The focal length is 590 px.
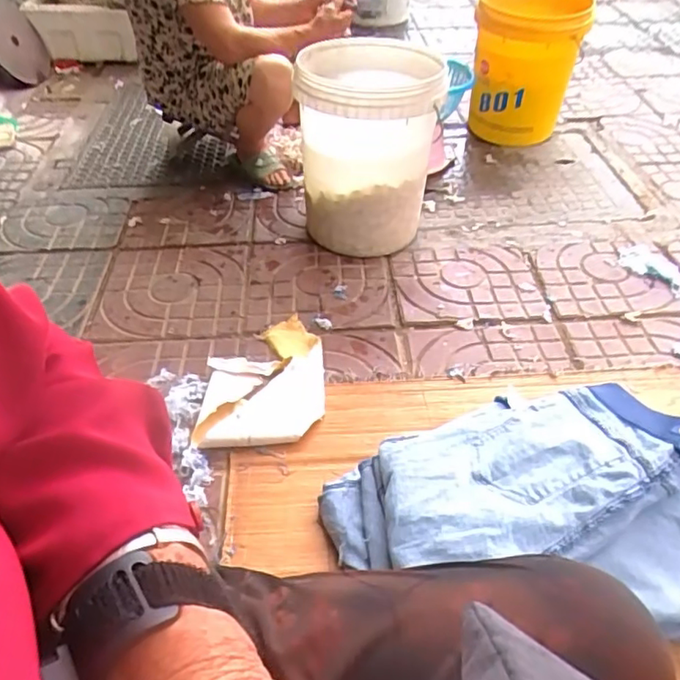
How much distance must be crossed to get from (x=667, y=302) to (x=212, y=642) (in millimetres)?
1193

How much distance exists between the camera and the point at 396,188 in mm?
1187

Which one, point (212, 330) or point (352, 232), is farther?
point (352, 232)

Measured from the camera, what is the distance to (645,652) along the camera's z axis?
1.097 ft

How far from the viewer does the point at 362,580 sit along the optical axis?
1.232 ft

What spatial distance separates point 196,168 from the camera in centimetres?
149.4

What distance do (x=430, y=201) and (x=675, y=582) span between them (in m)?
1.020

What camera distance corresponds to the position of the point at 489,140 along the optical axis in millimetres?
1628

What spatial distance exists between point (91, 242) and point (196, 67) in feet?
1.453

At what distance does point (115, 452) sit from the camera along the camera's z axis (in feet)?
0.827

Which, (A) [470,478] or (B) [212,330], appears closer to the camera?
(A) [470,478]

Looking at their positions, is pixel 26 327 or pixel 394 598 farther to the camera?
pixel 394 598

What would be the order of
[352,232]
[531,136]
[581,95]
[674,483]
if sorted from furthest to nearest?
1. [581,95]
2. [531,136]
3. [352,232]
4. [674,483]

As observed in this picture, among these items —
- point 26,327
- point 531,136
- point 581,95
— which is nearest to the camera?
point 26,327

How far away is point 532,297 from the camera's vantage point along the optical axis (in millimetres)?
1198

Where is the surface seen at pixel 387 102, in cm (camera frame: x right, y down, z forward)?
(8.6, -42.4, 104.6)

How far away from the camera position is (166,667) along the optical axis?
191 mm

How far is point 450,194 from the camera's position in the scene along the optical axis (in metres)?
1.502

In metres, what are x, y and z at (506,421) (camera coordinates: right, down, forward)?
(0.237, 0.116, 0.834)

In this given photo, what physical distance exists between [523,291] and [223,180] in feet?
2.581

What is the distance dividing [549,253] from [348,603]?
1094 mm

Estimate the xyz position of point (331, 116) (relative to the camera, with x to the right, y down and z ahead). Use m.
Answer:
(-0.015, -0.400, 1.051)

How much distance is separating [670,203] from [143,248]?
4.018 ft
